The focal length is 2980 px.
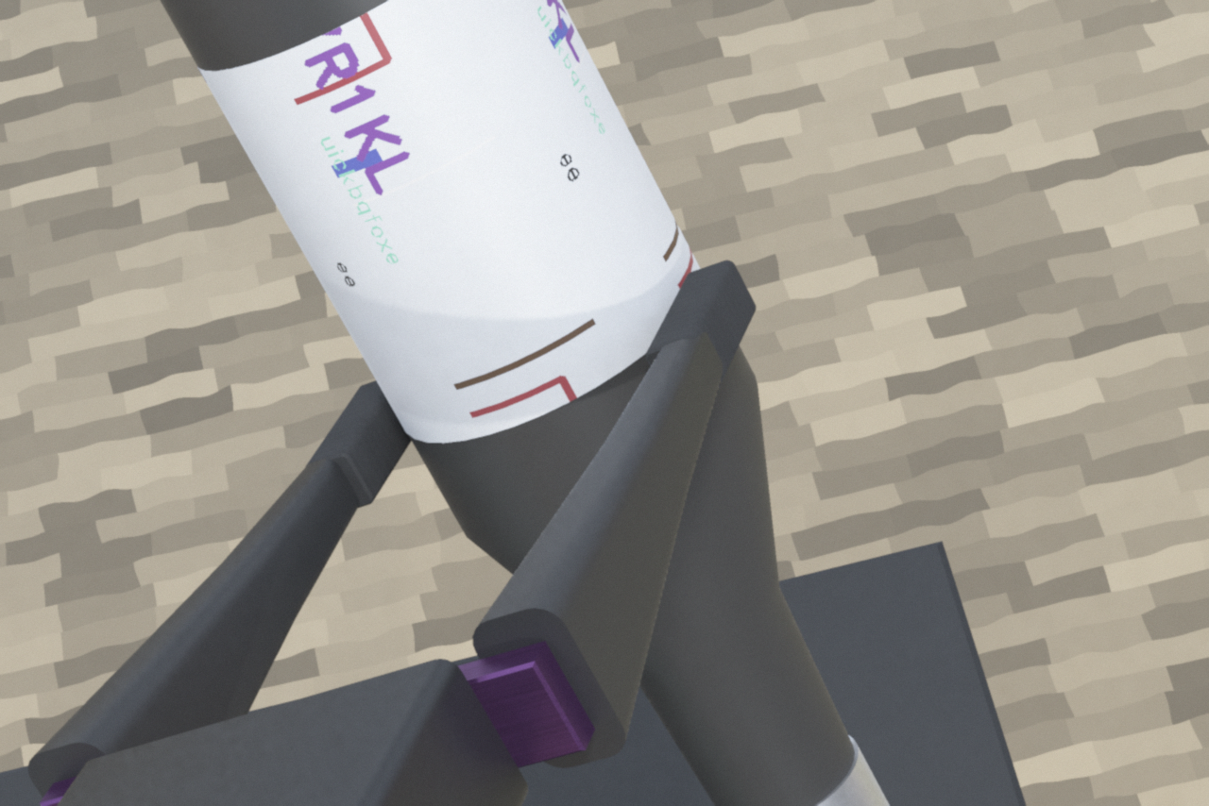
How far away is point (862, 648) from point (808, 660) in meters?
0.226

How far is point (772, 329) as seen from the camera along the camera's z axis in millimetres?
1780

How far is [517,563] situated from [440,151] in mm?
81

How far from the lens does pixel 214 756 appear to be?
41.5 centimetres

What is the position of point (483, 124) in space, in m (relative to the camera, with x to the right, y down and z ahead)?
(-0.020, -0.046, 0.489)

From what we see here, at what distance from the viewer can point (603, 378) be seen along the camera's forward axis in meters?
0.505

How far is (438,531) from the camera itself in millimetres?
1735

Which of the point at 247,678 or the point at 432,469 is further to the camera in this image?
the point at 432,469

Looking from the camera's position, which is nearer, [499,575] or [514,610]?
[514,610]

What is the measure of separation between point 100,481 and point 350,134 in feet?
4.317

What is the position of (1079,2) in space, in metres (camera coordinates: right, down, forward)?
(0.299, -0.252, 1.876)

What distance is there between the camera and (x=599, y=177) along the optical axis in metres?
0.503

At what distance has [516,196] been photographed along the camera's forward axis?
0.494m

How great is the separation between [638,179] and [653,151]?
1.345 m

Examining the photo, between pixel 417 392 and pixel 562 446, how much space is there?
0.027m

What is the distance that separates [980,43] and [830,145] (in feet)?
0.393

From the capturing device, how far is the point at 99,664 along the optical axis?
1.714 m

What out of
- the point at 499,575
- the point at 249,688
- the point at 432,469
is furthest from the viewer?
the point at 499,575

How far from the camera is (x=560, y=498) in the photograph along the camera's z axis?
51.3cm

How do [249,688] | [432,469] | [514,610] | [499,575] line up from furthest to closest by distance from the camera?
[499,575], [432,469], [249,688], [514,610]

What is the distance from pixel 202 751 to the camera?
0.418m

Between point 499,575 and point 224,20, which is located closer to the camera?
point 224,20

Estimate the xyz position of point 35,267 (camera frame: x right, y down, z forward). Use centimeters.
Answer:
(-35.4, -8.4, 185.6)
